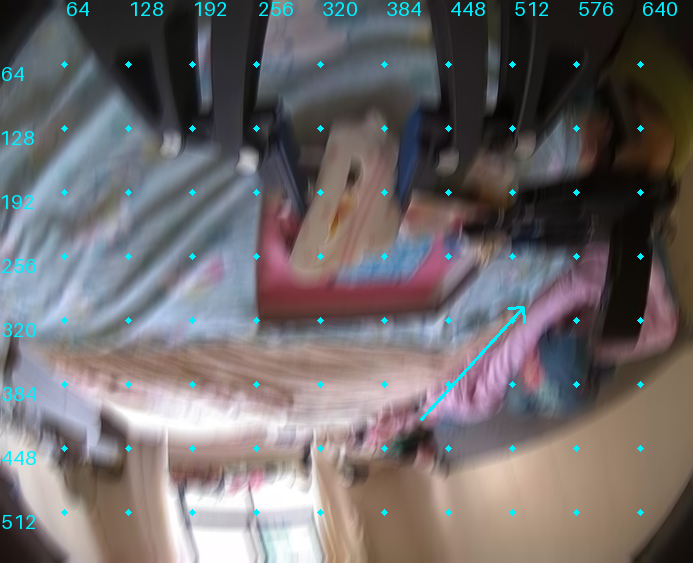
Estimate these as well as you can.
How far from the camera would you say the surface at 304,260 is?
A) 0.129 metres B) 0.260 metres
A
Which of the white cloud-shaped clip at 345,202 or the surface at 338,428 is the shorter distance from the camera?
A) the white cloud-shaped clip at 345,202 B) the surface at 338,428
A
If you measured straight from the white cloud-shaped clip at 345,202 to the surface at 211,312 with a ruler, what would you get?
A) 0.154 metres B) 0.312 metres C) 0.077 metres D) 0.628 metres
B
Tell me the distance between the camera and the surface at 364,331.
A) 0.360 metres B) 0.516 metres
B
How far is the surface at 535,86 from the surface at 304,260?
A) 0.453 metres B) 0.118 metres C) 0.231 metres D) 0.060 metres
B
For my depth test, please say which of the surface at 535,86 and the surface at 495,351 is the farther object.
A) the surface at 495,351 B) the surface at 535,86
A
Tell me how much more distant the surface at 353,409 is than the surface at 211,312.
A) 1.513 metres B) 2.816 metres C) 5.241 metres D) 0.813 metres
D
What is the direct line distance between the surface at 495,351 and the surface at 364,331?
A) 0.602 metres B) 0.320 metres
A
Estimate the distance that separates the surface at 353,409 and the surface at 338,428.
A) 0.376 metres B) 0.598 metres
B
